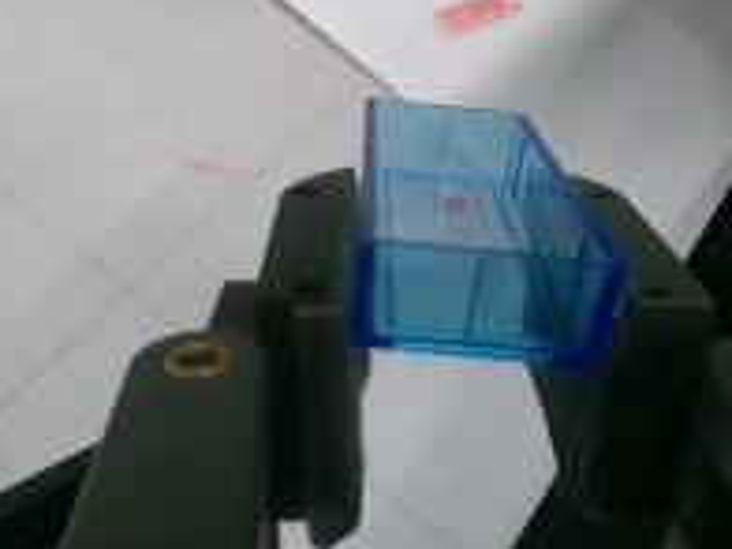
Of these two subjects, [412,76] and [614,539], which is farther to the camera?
[412,76]

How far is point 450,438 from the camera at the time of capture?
194 mm

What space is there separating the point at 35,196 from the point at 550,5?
0.181m

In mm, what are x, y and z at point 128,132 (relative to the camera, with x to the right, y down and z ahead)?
(-63, -37, 219)

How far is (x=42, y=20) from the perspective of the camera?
232 millimetres

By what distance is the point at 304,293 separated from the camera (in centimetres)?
8.4

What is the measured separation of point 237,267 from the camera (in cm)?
20.5

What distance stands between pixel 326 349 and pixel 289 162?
0.151 metres

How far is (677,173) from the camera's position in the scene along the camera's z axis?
0.838 ft

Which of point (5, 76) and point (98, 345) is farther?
point (5, 76)

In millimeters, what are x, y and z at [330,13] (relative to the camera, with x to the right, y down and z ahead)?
(-11, -81, 257)

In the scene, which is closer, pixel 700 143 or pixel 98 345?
pixel 98 345

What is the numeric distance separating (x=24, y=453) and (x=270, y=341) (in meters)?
0.112

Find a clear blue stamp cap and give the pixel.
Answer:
[476, 244]

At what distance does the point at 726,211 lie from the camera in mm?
311

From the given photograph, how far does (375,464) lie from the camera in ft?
0.611

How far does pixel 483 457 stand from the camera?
0.193m

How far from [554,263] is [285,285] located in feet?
0.091

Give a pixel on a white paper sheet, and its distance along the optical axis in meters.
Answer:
(569, 39), 0.276 meters
